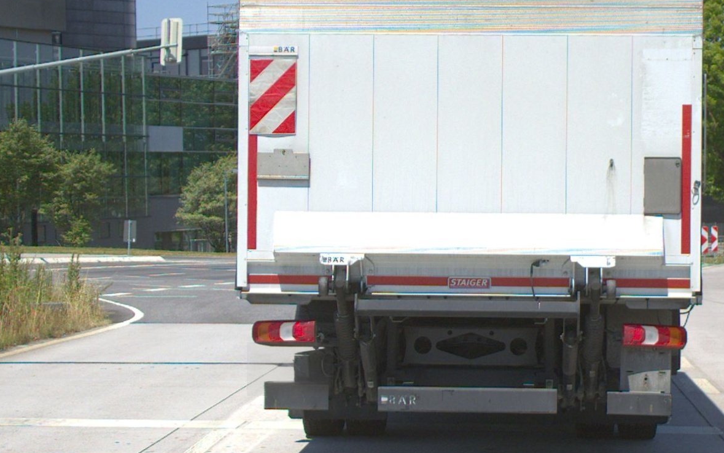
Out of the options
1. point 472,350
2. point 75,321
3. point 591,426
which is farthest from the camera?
point 75,321

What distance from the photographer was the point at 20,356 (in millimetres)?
22097

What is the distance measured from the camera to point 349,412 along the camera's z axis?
44.5 feet

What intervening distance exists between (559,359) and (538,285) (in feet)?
2.69

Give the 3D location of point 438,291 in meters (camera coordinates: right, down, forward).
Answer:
(0.41, 0.34, 11.19)

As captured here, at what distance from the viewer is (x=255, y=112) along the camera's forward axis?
10973mm

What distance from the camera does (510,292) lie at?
11.2 metres

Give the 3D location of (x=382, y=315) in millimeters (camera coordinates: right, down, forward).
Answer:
(136, 573, 13637)

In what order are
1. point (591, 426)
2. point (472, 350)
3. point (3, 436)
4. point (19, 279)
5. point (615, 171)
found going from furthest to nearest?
point (19, 279) → point (3, 436) → point (591, 426) → point (472, 350) → point (615, 171)

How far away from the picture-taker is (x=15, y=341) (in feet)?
75.5

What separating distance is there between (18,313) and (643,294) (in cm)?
1396

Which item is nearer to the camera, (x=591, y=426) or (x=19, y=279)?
(x=591, y=426)

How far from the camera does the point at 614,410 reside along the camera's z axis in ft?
38.2

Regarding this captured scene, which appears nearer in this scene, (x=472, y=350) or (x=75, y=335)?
(x=472, y=350)

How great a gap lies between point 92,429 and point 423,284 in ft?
14.7

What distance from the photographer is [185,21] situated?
61.0 m

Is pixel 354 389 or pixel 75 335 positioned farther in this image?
pixel 75 335

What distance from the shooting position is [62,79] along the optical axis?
64412 millimetres

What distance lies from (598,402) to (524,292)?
0.83 meters

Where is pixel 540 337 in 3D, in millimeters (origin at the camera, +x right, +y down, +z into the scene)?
(990, 607, 11631)

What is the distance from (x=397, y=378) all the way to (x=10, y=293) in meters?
14.7

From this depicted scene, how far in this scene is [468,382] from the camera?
11772mm

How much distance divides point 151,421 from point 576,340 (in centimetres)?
356
